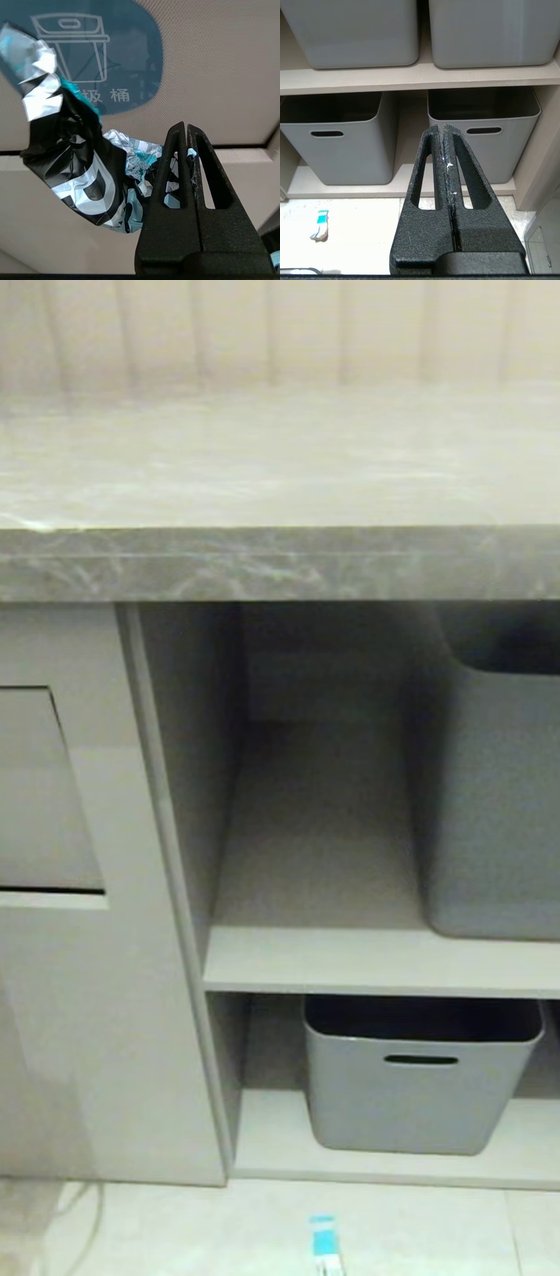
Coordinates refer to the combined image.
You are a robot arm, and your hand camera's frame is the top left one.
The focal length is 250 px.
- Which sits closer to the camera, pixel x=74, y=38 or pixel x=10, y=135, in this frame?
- pixel x=74, y=38
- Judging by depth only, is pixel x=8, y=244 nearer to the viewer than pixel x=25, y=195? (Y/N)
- N
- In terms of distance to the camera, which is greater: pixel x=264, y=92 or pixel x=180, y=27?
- pixel x=264, y=92
